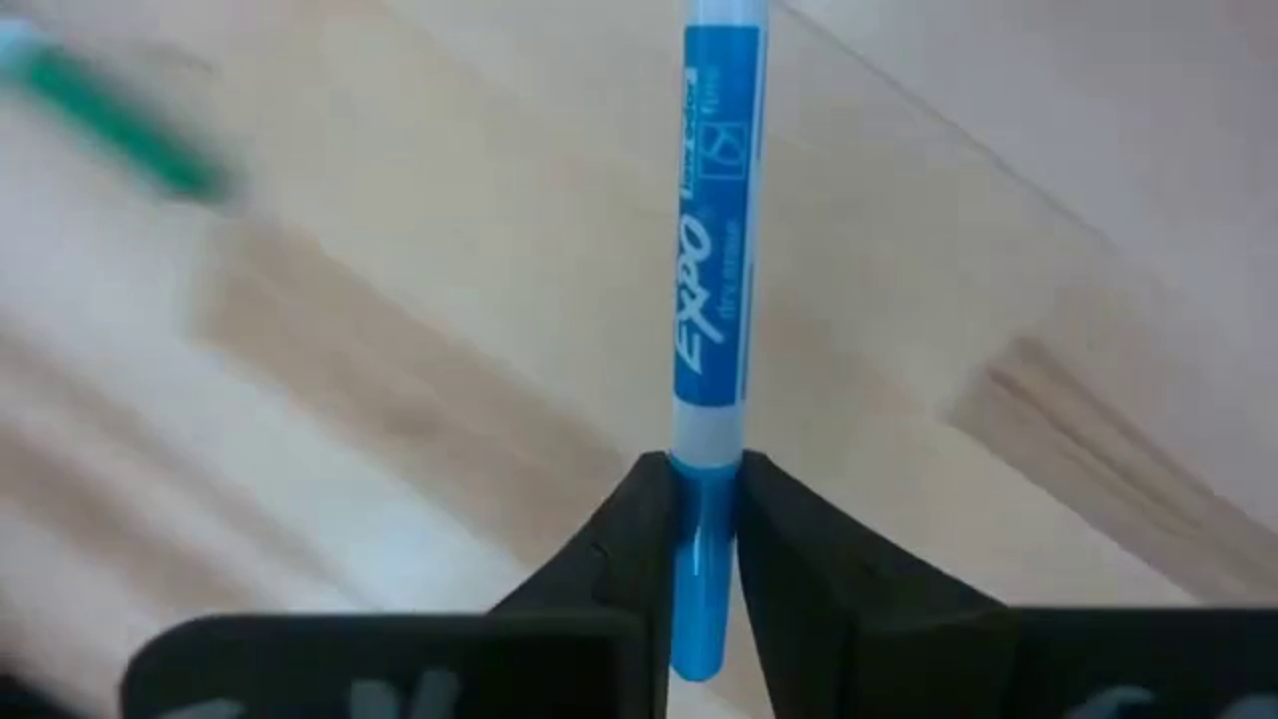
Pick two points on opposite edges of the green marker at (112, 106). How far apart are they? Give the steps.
True size ~ 1.2 cm
Edges: (94, 135), (124, 90)
Size in the image = sqrt((124 - 94)**2 + (135 - 90)**2) = 54 px
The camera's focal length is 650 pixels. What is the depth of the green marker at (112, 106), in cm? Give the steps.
Depth = focal length * true size / size in the image = 650 * 1.2 / 54 = 14.4 cm
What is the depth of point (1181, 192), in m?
0.113
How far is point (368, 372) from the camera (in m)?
0.151
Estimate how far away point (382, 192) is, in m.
0.137
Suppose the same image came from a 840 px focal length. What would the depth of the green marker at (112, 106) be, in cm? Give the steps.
Depth = focal length * true size / size in the image = 840 * 1.2 / 54 = 18.7 cm
